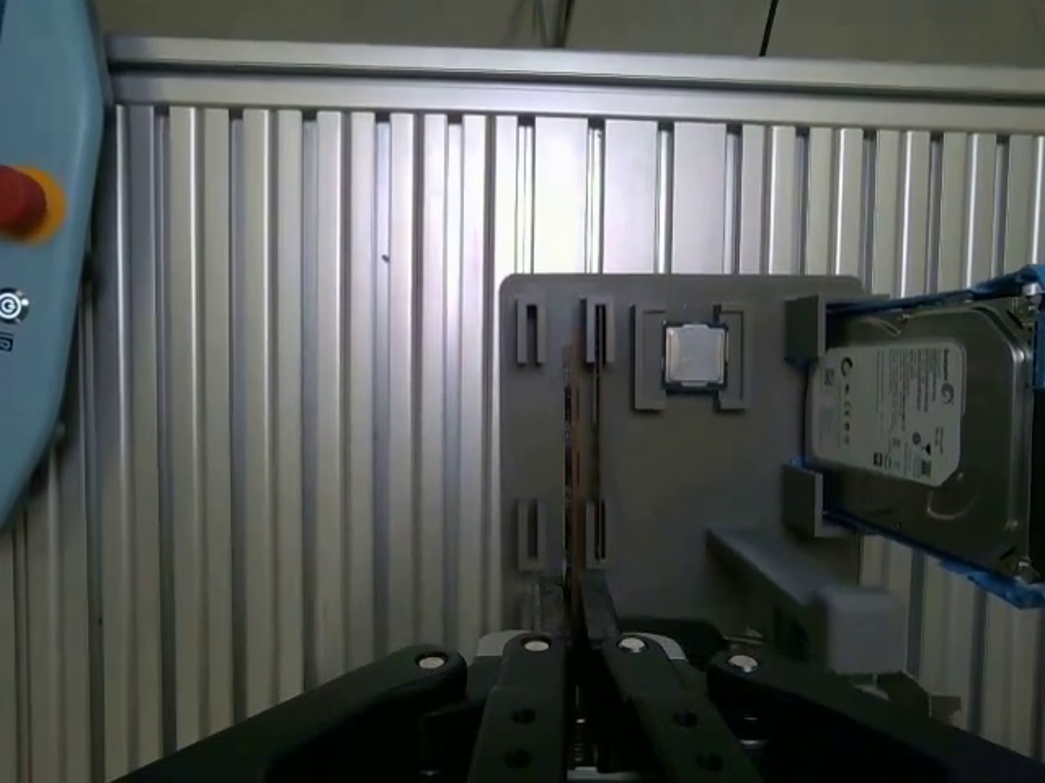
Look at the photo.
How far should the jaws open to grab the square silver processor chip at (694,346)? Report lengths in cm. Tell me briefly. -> That'd be about 3.3 cm.
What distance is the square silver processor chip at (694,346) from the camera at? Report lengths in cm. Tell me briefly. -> That's 34.6 cm.
